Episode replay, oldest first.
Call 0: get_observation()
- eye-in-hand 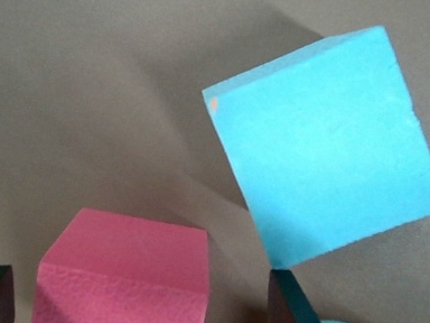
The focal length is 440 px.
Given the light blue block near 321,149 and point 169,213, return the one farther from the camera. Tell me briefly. Point 169,213 is the more distant one.
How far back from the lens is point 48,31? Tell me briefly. 18.5 centimeters.
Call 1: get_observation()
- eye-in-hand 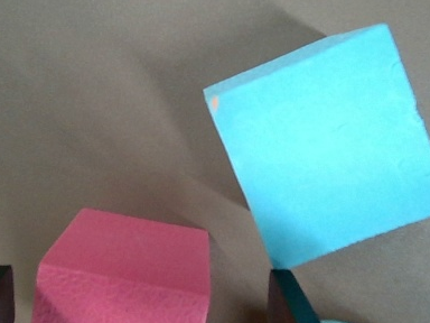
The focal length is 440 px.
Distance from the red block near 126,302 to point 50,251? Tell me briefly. Roughly 3.3 centimeters in a straight line.
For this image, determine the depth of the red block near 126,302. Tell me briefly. Estimated at 14.0 centimeters.
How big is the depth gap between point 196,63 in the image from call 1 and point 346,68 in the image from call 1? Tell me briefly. The gap is 5.5 centimeters.
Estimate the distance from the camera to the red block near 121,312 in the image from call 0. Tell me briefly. About 14.2 centimeters.
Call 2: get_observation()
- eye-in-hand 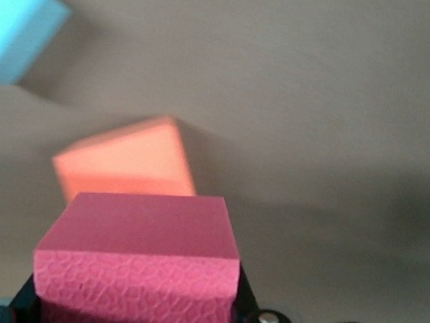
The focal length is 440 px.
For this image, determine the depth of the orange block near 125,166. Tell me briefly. 21.4 centimeters.
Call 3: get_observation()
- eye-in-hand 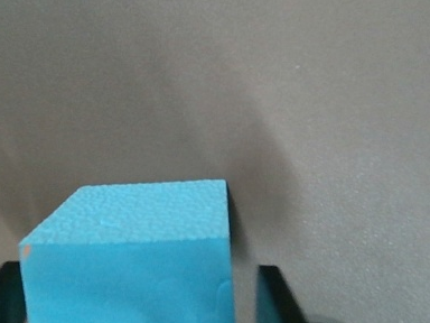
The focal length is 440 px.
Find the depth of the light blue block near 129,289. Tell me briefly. I'd say 12.0 centimeters.
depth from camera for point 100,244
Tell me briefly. It's 11.8 centimeters away.
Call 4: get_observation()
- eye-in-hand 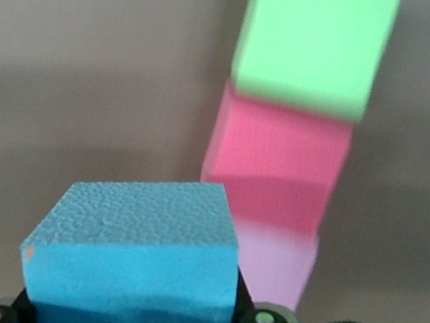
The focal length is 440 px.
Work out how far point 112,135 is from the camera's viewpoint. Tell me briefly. About 27.0 centimeters from the camera.
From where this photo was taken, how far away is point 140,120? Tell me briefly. Depth: 26.7 centimeters.
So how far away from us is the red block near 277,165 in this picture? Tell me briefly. Estimated at 17.8 centimeters.
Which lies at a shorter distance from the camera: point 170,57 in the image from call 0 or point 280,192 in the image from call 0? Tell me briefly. Going with point 280,192 in the image from call 0.
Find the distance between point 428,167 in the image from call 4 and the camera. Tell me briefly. It's about 27.9 centimeters away.
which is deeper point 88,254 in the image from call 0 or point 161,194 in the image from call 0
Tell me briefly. It's point 161,194 in the image from call 0.
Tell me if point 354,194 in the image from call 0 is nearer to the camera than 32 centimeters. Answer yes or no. Yes
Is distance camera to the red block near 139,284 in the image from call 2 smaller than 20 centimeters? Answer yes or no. Yes
